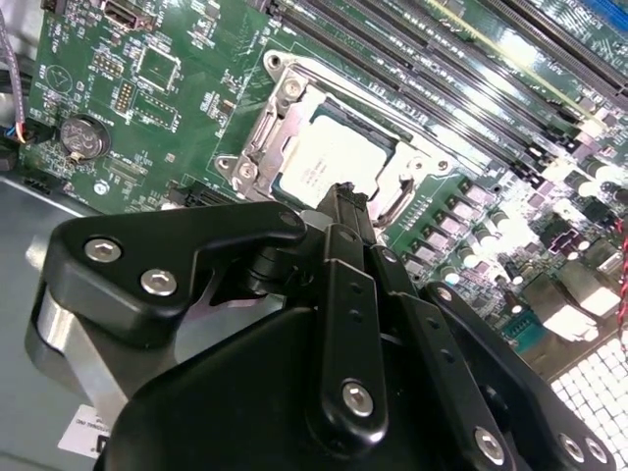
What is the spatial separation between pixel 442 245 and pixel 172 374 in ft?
0.56

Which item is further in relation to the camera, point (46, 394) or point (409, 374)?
point (46, 394)

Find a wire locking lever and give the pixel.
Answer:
(397,202)

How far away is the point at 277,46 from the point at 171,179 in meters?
0.09

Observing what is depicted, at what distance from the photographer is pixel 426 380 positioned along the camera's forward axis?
0.08m

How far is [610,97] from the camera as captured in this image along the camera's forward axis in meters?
0.17

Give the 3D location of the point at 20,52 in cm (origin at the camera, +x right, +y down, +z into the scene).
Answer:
(-14.6, -9.0, 19.2)

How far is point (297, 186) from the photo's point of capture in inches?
7.60

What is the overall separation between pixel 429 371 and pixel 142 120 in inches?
6.88

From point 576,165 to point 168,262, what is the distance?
0.20 m

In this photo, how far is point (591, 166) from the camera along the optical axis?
18.5cm

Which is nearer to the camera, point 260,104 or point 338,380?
point 338,380

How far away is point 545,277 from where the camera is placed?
21.9 cm

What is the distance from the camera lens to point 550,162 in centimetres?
17.5

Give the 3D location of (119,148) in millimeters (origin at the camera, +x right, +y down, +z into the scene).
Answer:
(-99, -43, 196)

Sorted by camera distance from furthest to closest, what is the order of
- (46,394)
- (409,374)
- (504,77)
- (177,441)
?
1. (504,77)
2. (46,394)
3. (409,374)
4. (177,441)

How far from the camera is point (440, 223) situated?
202 mm

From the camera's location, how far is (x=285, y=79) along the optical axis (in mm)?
171

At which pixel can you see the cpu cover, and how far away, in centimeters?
(262,126), 18.1 centimeters
